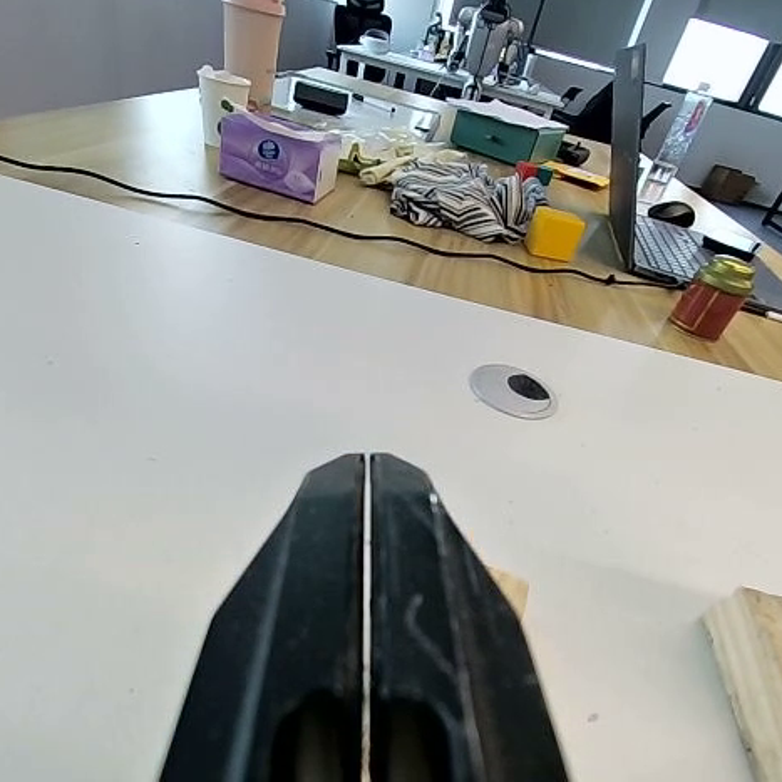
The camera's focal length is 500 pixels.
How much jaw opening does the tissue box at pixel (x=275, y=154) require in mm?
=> Something like 79 millimeters.
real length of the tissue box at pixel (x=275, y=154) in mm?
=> Maybe 141 millimeters.
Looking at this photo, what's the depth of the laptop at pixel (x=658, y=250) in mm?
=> That's 688 millimeters.
